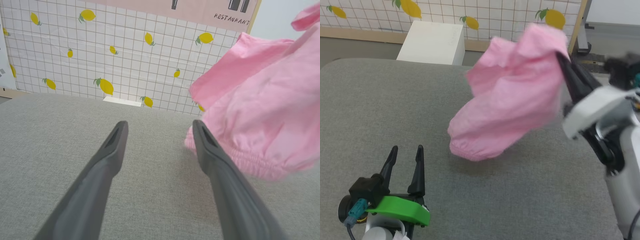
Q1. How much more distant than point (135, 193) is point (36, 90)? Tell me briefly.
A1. Point (36, 90) is more remote from the camera than point (135, 193) by 735 mm.

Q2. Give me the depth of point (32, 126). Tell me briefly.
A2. The z-distance from the camera to point (32, 126) is 299 mm.

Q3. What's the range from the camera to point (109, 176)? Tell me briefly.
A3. Point (109, 176) is at a depth of 77 mm.

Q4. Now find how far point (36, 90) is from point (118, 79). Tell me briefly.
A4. The vector from point (118, 79) to point (36, 90) has a length of 540 mm.

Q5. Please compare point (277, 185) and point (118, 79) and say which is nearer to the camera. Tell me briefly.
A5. Comparing how far point (277, 185) and point (118, 79) are from the camera, the nearer is point (277, 185).

